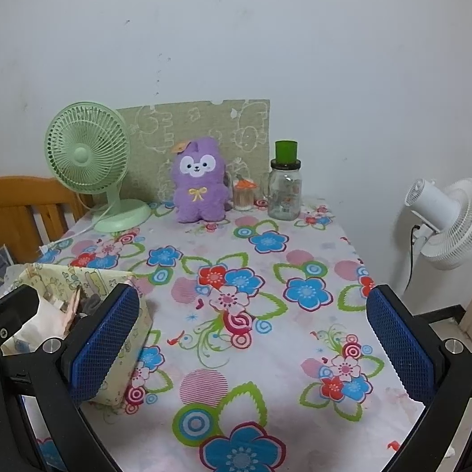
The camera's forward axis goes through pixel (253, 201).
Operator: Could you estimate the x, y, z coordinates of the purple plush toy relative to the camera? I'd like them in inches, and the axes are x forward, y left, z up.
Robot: (26.3, 5.2, 3.8)
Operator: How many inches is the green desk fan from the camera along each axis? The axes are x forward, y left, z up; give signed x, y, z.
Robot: (19.6, 13.8, 5.8)
